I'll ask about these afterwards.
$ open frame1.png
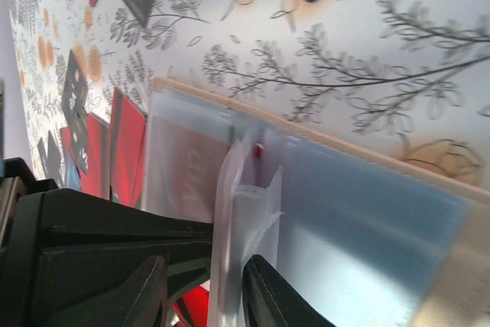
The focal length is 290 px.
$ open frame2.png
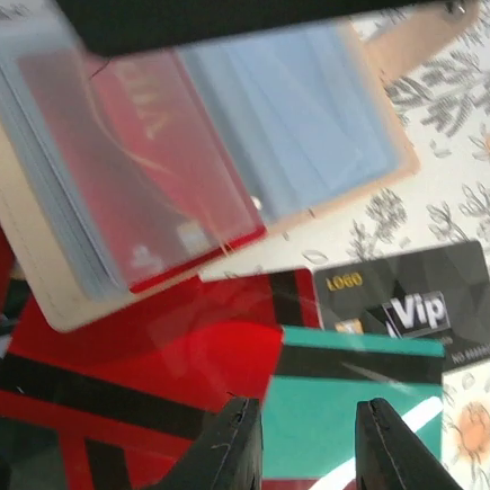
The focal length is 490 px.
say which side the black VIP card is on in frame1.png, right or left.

left

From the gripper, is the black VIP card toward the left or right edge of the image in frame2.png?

right

